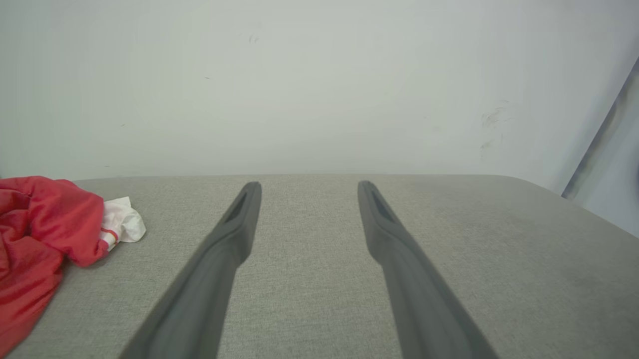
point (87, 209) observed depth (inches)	10.8
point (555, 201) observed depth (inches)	20.0
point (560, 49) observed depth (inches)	27.5
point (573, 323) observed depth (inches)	9.3
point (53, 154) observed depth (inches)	22.4
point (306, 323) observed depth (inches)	8.5
